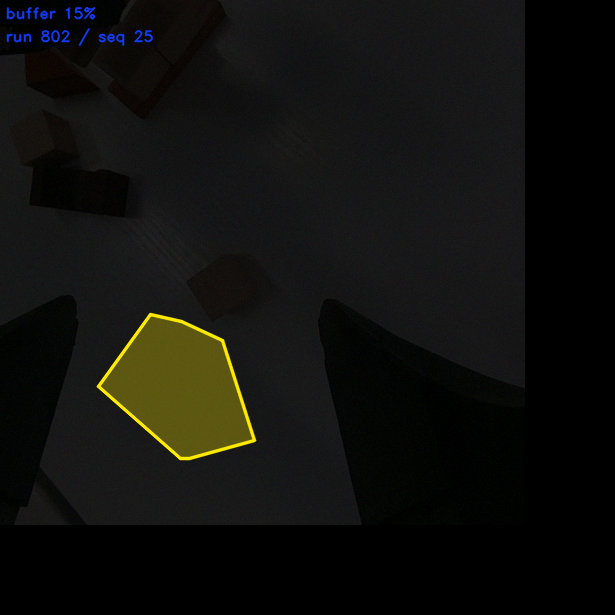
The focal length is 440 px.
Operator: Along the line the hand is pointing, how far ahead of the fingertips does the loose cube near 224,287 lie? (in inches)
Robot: Approximately 2.9 inches.
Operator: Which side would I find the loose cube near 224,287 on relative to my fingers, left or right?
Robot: Right.
